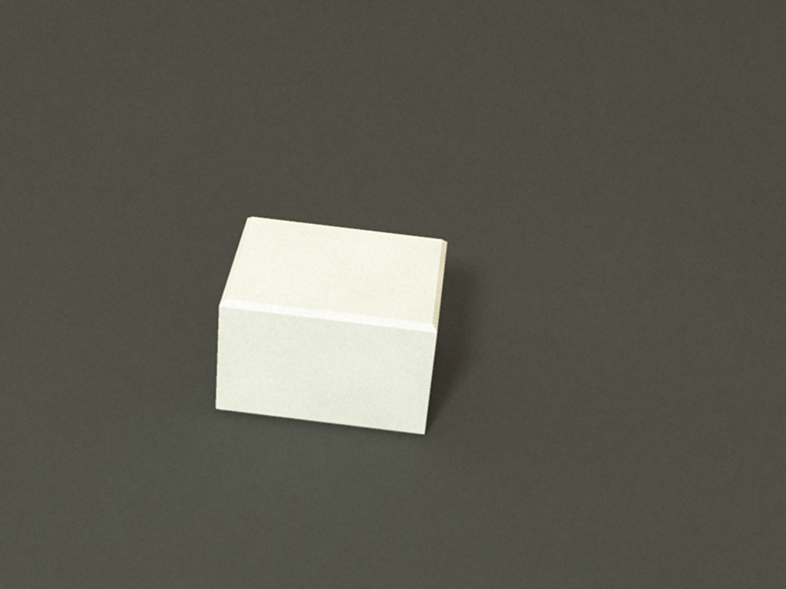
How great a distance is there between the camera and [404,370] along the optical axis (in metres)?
0.34

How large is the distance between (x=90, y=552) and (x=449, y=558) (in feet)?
0.23

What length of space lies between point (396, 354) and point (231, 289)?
0.123ft

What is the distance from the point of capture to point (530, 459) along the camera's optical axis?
347 mm

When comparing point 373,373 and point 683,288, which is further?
point 683,288

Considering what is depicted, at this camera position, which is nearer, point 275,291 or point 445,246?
point 275,291

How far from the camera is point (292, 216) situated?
0.42 metres

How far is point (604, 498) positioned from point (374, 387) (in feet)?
0.18

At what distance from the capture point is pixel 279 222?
364 mm

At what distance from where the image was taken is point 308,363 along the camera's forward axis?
13.44 inches

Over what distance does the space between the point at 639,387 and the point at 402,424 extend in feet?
0.20

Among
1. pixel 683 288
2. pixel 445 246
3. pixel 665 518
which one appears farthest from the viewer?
pixel 683 288

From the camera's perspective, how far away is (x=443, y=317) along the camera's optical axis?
39.0 cm

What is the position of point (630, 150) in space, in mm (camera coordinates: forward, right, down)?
(472, 70, -42)

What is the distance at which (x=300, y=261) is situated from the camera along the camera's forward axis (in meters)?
0.35

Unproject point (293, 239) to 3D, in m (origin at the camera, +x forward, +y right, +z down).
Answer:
(0.358, -0.022, -0.012)

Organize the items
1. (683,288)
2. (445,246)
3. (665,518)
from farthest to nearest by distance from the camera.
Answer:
(683,288) → (445,246) → (665,518)

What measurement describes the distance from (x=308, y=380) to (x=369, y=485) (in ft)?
0.09

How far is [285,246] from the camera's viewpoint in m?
0.35

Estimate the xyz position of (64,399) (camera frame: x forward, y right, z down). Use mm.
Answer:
(350, -72, 23)

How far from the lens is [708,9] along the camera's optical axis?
1.860 feet

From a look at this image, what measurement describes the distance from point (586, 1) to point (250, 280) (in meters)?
0.26
